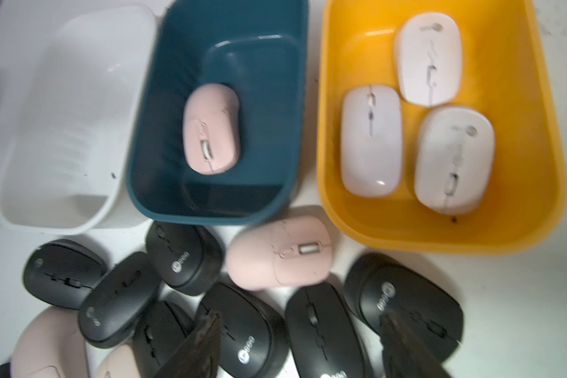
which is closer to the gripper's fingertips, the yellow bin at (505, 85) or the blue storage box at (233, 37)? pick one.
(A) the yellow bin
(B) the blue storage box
A
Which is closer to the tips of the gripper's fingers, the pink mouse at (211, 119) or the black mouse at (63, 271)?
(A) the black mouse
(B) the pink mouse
B
